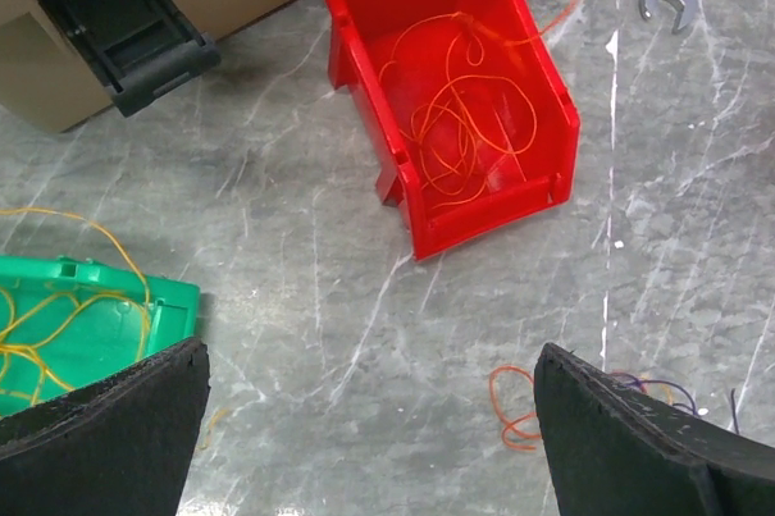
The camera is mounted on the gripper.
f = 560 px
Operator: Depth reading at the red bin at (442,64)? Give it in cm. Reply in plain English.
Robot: I'd say 41.2 cm.
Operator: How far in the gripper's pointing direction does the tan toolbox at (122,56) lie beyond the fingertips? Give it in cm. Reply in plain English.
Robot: Close to 15.8 cm.
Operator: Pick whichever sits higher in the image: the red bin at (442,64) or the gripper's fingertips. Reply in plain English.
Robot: In the image, the red bin at (442,64) appears higher than the gripper's fingertips.
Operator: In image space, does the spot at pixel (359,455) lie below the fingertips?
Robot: Yes.
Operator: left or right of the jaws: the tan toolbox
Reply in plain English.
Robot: left
